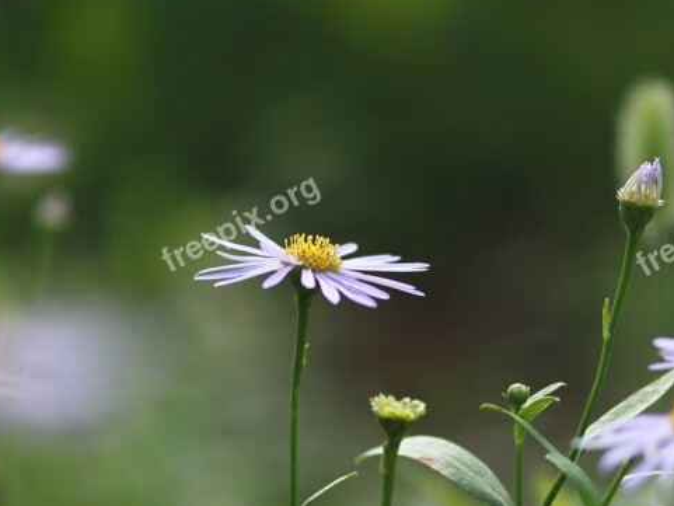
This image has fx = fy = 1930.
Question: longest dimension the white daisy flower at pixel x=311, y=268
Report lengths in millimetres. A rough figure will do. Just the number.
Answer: 35

